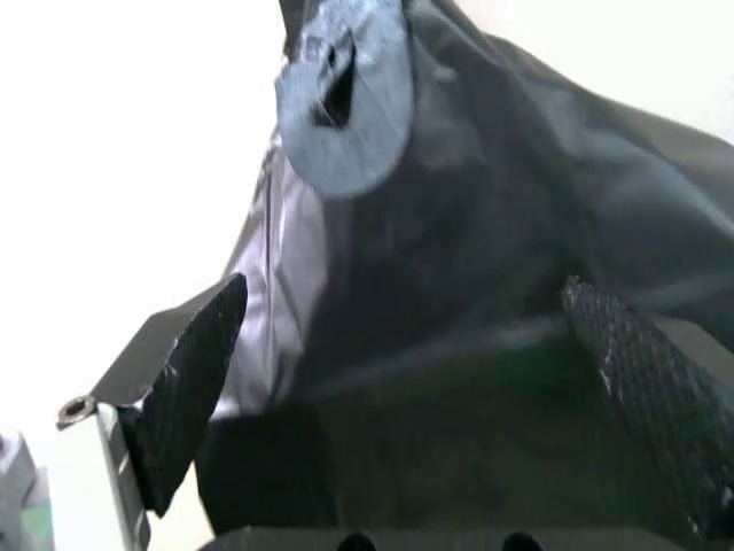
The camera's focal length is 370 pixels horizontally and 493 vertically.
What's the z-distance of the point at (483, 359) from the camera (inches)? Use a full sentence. From the lens, the point at (483, 359) is about 5.0 inches away.
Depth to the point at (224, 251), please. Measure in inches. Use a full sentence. In this image, the depth of the point at (224, 251) is roughly 10.8 inches.
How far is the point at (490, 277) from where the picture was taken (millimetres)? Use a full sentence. From where the picture was taken, the point at (490, 277) is about 126 millimetres away.
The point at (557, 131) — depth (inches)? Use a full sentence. From the lens, the point at (557, 131) is about 4.6 inches away.
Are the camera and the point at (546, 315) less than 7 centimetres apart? no
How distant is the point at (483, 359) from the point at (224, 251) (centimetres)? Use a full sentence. Measured in 3D, the distance from the point at (224, 251) to the point at (483, 359) is 20.9 centimetres.
